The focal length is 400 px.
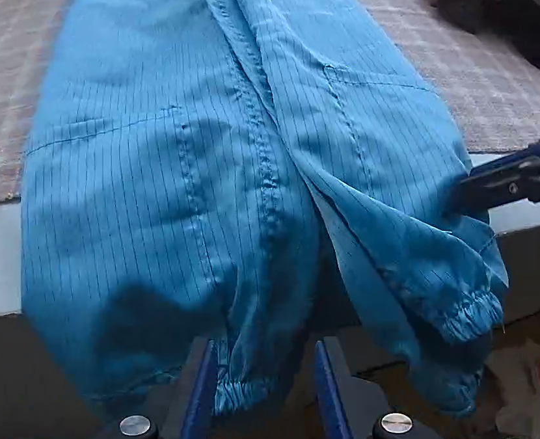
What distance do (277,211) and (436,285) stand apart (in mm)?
85

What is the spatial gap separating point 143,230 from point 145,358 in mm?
64

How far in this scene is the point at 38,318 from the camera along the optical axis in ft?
0.556

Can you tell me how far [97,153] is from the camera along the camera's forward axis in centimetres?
20.2

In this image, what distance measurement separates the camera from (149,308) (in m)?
0.178

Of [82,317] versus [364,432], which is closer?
[364,432]

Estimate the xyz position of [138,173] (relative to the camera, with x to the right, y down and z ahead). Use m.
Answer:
(-0.067, -0.024, 0.195)

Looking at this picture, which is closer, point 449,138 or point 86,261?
point 86,261

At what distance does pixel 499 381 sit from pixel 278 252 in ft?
1.848

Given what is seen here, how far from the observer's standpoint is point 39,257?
17.4cm

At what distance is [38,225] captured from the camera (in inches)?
7.06

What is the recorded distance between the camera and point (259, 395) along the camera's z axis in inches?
7.74

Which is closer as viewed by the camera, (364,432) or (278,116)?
(364,432)

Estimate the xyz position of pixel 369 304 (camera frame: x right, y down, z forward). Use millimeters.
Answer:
(48, 40, 186)

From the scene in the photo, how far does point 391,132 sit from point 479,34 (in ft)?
1.067

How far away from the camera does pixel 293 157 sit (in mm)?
204

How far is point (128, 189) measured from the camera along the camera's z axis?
191 millimetres

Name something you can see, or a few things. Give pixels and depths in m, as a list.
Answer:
- long blue pinstriped garment [209,114]: 0.213 m
